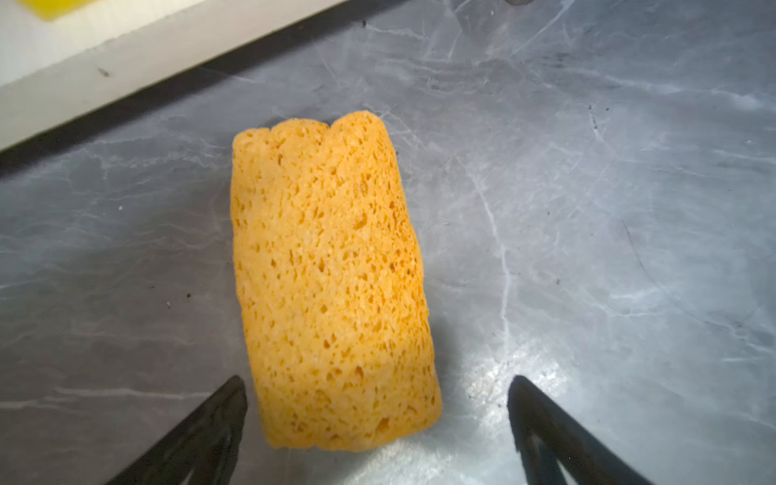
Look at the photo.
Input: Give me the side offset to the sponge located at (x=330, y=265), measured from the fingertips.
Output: left 1.7 centimetres
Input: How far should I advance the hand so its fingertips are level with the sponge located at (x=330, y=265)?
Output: 2.3 centimetres
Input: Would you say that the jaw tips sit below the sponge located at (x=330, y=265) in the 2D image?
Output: yes
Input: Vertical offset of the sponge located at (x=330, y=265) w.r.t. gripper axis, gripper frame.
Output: up 3.5 centimetres
